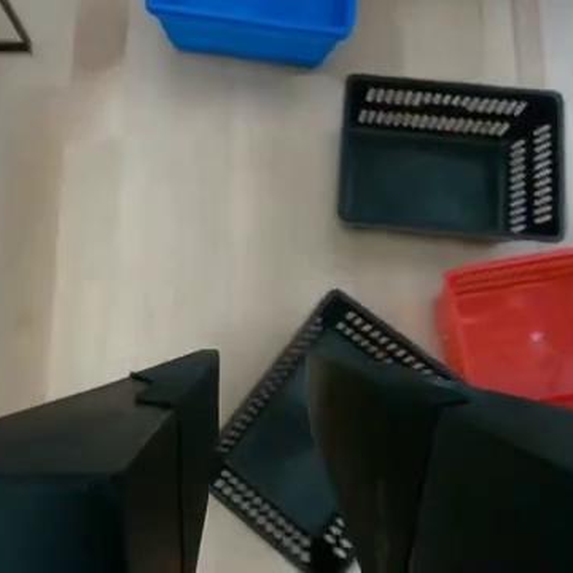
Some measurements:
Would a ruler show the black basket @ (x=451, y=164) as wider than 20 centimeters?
no
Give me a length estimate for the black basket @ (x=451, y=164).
16.1 centimeters
